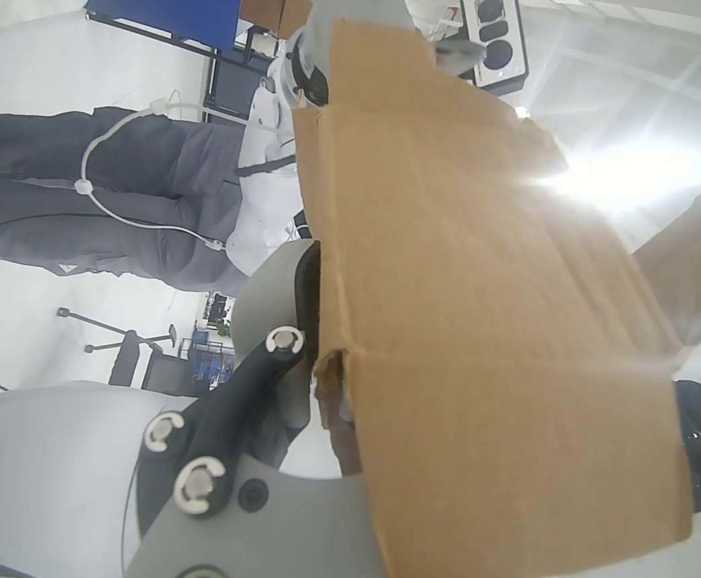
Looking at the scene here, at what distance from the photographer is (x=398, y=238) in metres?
0.08

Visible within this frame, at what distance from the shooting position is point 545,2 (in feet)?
15.96

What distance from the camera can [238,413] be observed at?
0.07 meters

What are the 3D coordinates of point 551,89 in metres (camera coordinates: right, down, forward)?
(3.269, -3.236, 5.113)

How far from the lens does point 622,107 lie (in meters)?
4.25

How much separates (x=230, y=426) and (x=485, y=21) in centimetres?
26.9

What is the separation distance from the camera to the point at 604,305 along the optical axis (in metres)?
0.09

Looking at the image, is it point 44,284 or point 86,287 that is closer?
point 44,284

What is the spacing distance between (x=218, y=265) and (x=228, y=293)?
98mm

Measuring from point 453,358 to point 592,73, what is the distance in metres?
6.48

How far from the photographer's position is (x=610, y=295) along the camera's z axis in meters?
0.09

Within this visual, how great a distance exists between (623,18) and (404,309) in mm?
6549

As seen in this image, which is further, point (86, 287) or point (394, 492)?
point (86, 287)

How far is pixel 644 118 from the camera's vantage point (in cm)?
405.3

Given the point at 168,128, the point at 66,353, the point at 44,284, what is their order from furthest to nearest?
1. the point at 66,353
2. the point at 44,284
3. the point at 168,128

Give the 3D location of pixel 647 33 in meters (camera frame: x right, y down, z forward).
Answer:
(3.857, -3.275, 3.813)

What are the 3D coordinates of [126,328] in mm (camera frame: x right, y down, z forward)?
(-1991, 361, 2713)

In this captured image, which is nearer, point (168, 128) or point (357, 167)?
point (357, 167)

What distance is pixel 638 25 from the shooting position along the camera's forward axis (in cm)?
390.2

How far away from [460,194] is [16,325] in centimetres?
193.4

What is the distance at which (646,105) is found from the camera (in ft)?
13.12

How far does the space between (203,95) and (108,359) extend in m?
3.28

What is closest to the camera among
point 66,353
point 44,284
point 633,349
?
point 633,349
